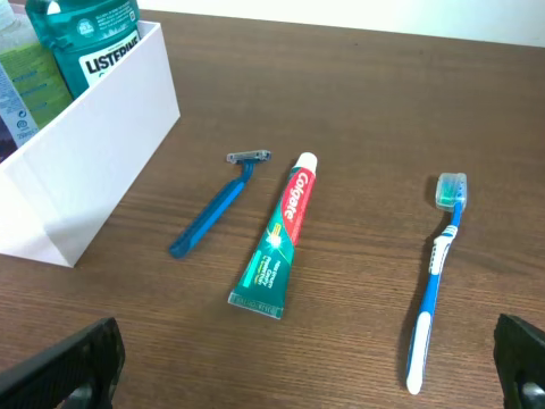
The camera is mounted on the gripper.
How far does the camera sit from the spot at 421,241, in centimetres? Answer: 27.5 centimetres
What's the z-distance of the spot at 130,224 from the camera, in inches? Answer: 11.5 inches
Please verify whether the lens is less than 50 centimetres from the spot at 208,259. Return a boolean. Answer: True
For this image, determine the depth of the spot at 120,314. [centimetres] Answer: 24.2 centimetres
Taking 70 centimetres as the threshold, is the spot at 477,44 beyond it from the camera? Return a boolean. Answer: False
